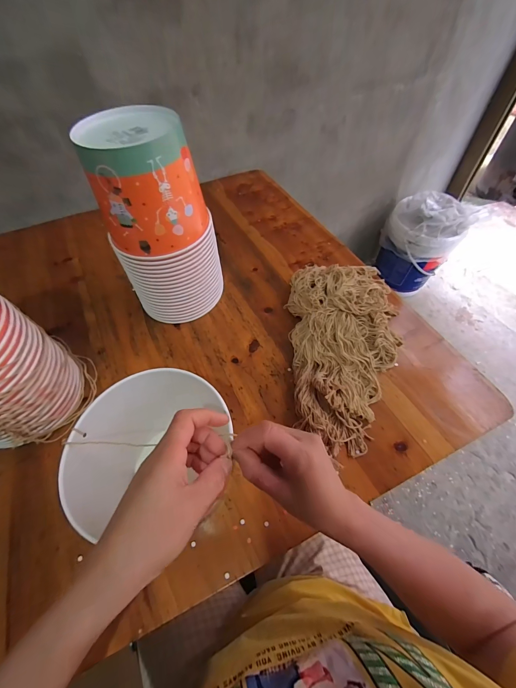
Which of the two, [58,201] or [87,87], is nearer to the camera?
[87,87]

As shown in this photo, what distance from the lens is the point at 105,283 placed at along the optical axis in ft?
1.98

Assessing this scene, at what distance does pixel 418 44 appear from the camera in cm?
89.4

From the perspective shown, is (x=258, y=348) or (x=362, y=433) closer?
(x=362, y=433)

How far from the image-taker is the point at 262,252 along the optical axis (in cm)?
64.6

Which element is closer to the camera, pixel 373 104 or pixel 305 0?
pixel 305 0

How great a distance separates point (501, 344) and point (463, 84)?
3.282 ft

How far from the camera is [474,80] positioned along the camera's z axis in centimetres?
105.2

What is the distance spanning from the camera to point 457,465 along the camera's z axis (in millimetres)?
1007

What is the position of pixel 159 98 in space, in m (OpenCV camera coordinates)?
(-0.243, -0.602, 0.716)

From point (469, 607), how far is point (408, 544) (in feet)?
0.22

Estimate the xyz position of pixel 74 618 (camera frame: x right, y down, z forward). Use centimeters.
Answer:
(-11.1, 16.6, 17.0)

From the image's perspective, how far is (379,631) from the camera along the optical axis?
253 mm

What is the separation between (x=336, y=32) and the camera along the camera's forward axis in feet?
2.56

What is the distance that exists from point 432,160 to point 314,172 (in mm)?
598

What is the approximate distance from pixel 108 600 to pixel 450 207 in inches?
57.83

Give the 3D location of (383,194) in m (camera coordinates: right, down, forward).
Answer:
(0.545, -0.646, 1.264)

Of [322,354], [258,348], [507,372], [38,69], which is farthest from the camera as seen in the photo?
[507,372]

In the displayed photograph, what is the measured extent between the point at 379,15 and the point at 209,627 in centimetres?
144.8

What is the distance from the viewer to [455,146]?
126.3 centimetres

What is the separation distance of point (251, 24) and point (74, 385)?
91.4cm

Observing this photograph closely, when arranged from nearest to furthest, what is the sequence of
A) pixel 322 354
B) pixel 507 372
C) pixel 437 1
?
pixel 322 354, pixel 437 1, pixel 507 372

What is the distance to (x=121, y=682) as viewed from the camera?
18.06 inches
